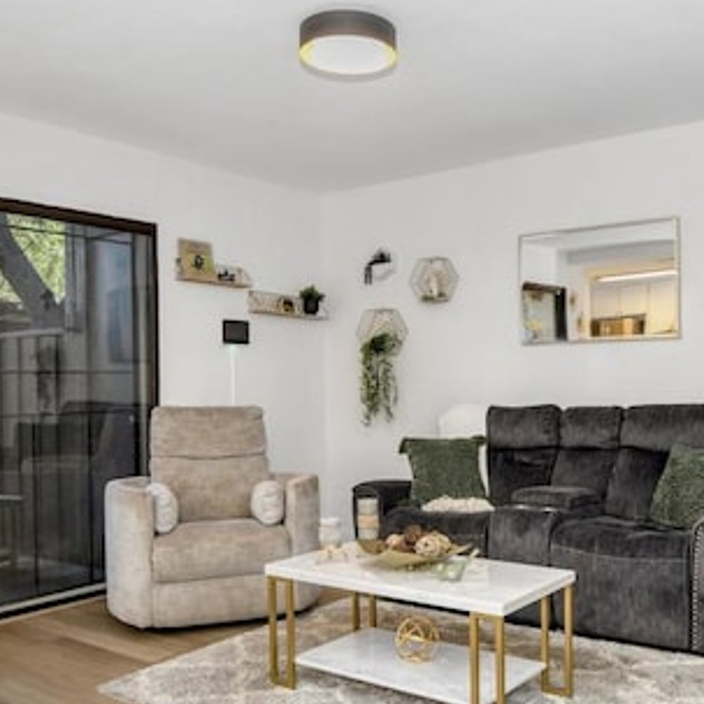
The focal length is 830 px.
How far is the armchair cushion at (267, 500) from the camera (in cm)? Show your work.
Edges: (269, 478), (269, 526)
Real size ≈ 23.2 cm
Apparent size = 526 - 478 = 48 px
Depth = focal length * real size / apparent size = 830 * 23.2 / 48 = 401.2 cm
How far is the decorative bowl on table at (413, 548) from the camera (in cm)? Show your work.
Edges: (362, 562), (455, 540)
Real size ≈ 32.8 cm
Apparent size = sqrt((455 - 362)^2 + (562 - 540)^2) = 96 px
Depth = focal length * real size / apparent size = 830 * 32.8 / 96 = 283.6 cm
